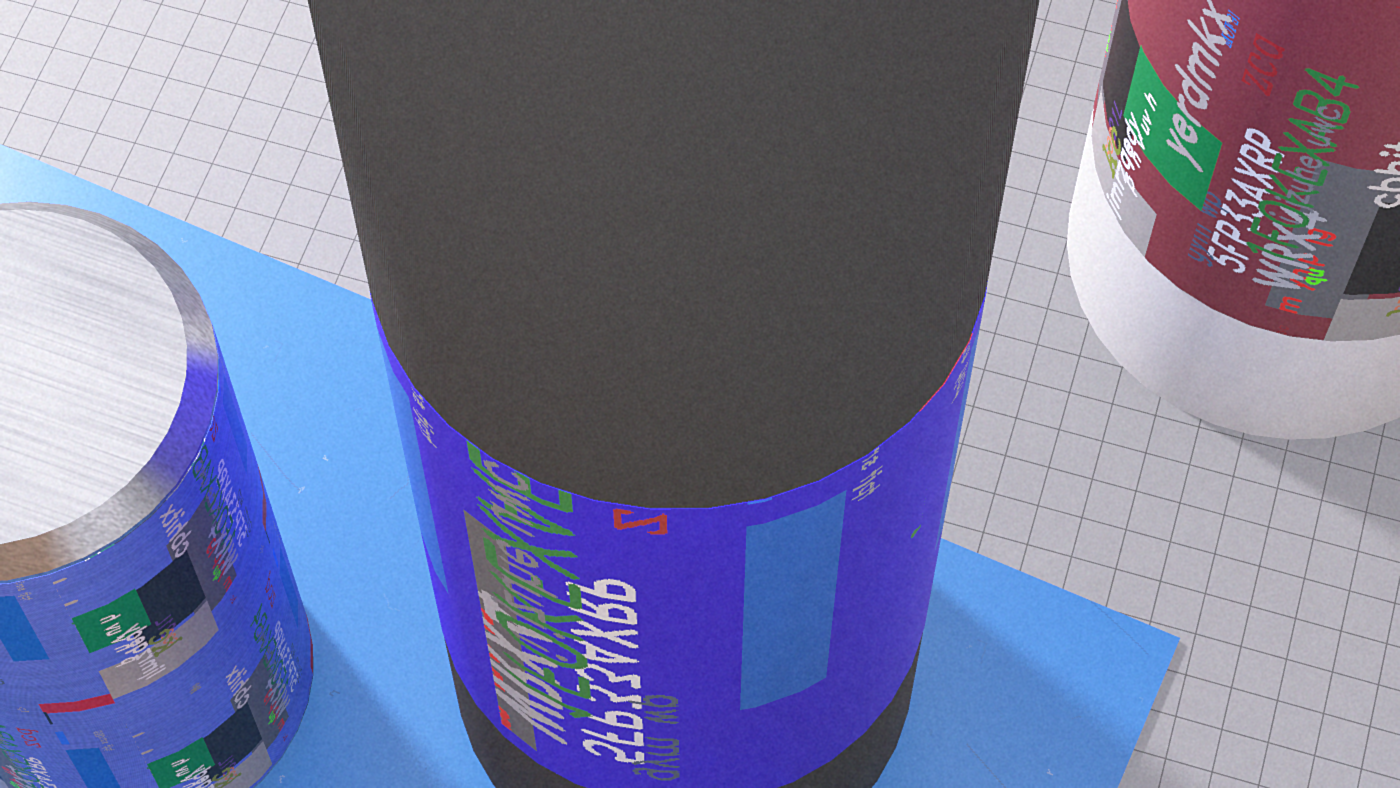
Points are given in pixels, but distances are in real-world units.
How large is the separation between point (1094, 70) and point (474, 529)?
243 millimetres

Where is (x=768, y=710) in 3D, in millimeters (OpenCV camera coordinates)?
(11, 50, 421)

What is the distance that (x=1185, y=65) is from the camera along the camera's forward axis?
1.497 feet

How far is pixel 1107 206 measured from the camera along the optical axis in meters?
0.514

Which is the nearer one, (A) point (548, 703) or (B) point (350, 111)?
(B) point (350, 111)

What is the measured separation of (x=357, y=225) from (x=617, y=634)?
7.9 cm

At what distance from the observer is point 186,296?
0.409 meters

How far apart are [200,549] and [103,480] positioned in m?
0.028

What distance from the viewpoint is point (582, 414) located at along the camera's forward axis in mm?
332

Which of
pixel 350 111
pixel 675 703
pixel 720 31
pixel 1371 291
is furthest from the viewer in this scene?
pixel 1371 291

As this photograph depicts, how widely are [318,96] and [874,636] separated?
214mm

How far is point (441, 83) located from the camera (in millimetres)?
285

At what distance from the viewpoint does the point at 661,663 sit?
0.399m

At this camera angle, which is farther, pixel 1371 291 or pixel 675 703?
pixel 1371 291

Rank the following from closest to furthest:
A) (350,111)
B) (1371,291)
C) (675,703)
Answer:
1. (350,111)
2. (675,703)
3. (1371,291)

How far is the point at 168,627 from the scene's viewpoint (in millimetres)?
423

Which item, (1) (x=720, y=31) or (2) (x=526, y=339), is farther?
(2) (x=526, y=339)

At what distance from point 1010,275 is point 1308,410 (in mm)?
68

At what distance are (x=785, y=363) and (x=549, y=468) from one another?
43mm

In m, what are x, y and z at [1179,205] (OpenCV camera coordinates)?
(0.088, -0.034, 0.485)

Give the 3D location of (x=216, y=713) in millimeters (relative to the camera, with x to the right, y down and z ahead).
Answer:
(-83, 55, 458)

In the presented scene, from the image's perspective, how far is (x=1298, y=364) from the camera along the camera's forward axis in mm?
507

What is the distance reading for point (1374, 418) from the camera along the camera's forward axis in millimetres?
531
